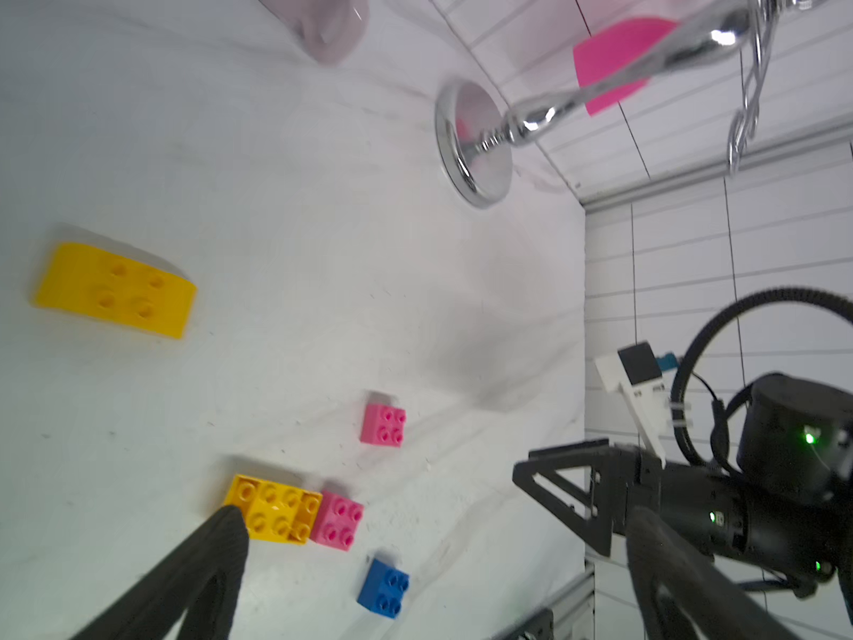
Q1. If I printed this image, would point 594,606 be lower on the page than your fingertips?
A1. Yes.

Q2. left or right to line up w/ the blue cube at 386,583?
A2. Relative to my fingers, the blue cube at 386,583 is on my left.

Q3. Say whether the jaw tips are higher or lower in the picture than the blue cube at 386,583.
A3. The jaw tips are higher in the picture.

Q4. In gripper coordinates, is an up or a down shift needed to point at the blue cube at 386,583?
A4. In the gripper frame, the vertical direction toward the blue cube at 386,583 is down.

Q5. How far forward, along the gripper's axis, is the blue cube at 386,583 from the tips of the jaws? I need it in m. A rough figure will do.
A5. Only counting the approach direction, the blue cube at 386,583 is forward of the fingertip plane by 0.11 metres.

